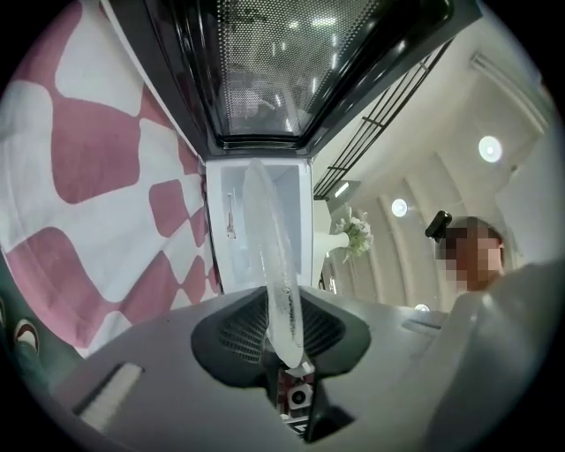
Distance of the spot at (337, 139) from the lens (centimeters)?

The camera sees the spot at (337, 139) at a depth of 229.3 centimeters.

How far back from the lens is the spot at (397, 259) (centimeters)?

Relative to the camera, the spot at (397, 259) sits at a depth of 317.1 centimeters.

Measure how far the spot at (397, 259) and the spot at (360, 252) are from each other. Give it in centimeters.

From the spot at (397, 259) to the spot at (360, 252) it is 428.3 centimeters.

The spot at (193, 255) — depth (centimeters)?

The spot at (193, 255) has a depth from the camera of 19.8 centimeters.

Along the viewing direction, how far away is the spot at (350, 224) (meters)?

The spot at (350, 224) appears at a camera distance of 0.492 meters.

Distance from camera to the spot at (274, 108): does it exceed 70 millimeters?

Yes.

